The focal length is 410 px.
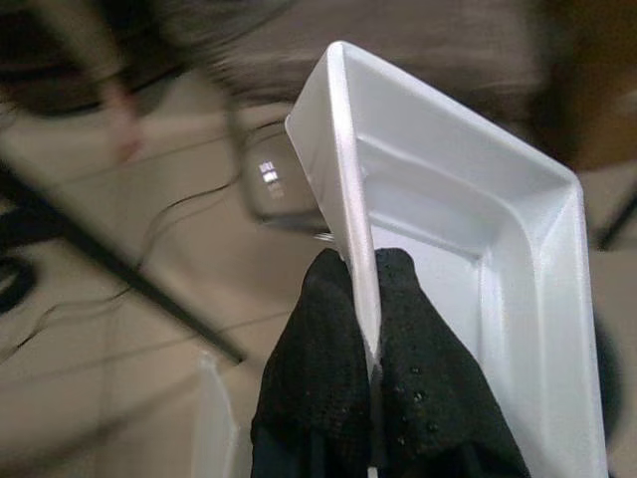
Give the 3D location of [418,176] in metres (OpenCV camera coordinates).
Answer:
(0.031, -0.019, 0.130)

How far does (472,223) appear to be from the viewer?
147 millimetres

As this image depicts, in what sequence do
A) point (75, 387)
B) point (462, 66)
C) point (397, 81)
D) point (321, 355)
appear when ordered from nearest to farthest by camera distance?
point (321, 355), point (397, 81), point (462, 66), point (75, 387)

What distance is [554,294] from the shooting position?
0.142 metres

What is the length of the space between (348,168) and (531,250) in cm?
10.0

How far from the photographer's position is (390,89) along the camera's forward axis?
109 millimetres

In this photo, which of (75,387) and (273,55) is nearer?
(273,55)

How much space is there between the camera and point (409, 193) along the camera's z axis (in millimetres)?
132

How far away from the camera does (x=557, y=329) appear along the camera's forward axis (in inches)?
5.37

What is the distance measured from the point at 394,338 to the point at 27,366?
0.980 metres

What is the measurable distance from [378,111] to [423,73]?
38.1cm

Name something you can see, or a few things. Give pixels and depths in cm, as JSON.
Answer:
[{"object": "white plastic tray", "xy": [469, 228], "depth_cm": 14.7}]

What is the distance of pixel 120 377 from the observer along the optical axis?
2.535ft

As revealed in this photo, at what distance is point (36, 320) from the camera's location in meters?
0.839

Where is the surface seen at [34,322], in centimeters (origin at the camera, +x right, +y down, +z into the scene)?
(-59.8, 17.6, 83.7)

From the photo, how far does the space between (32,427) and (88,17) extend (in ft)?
2.804

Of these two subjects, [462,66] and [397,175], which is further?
[462,66]

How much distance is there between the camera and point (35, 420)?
76.7 centimetres
